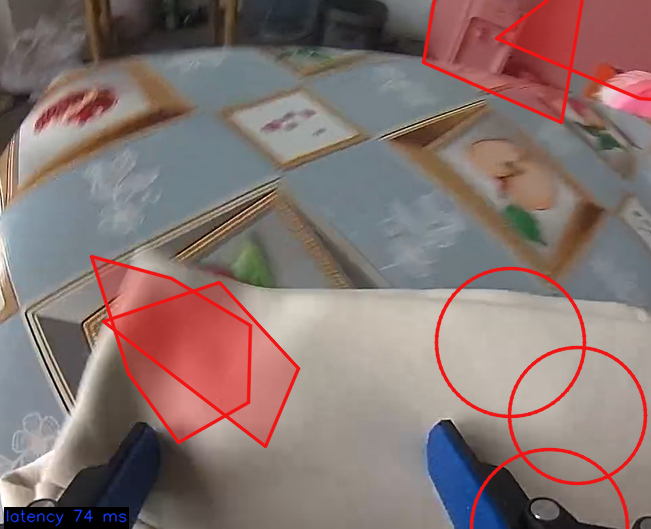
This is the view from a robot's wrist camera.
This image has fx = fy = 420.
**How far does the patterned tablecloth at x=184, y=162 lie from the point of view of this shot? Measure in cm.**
20.3 cm

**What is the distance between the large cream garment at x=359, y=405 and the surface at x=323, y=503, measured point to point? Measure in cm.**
3.1 cm

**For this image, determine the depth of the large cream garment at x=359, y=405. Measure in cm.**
11.7 cm

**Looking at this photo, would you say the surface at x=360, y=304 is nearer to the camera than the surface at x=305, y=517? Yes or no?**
no

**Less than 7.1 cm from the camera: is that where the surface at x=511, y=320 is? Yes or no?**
no

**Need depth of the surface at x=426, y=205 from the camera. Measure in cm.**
21.5 cm

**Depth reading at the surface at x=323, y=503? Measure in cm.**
10.0 cm

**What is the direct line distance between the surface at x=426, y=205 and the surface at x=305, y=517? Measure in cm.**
16.5 cm

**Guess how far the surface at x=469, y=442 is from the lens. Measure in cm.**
11.3 cm

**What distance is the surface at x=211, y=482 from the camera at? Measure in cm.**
9.9 cm

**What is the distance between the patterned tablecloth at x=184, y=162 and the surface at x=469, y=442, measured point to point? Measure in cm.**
18.3 cm

